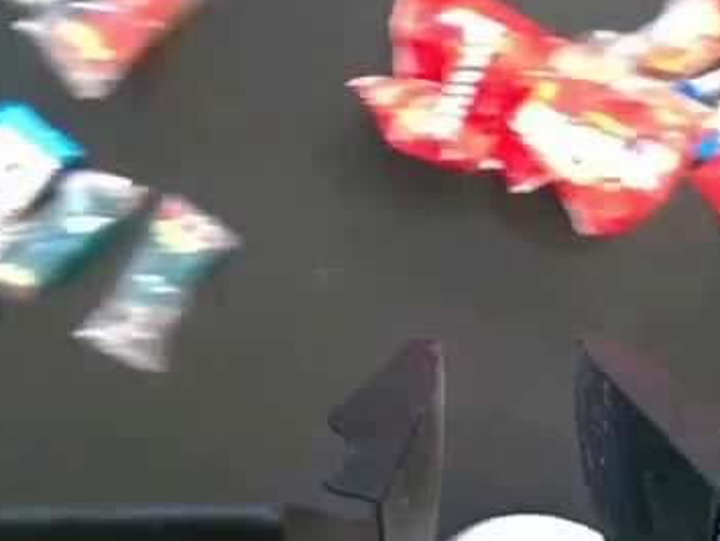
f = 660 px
**Horizontally in the camera view, the space between the red wrapper at (592, 131) and the packet at (23, 149) lies on which side of the packet at (23, 149), left or right?
(A) right (B) left**
A

**Suppose the frame were flipped horizontally; would the red wrapper at (592, 131) then be leftward of the packet at (23, 149)?
(A) yes (B) no**
A

